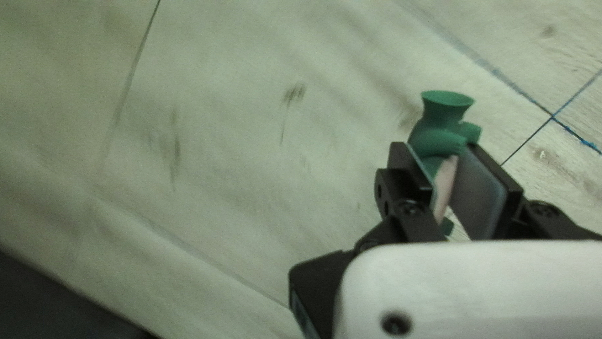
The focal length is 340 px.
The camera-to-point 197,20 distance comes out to 282 mm.
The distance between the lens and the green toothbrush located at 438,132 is 142 mm.
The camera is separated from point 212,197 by 347 mm.
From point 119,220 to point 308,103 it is 251 mm.
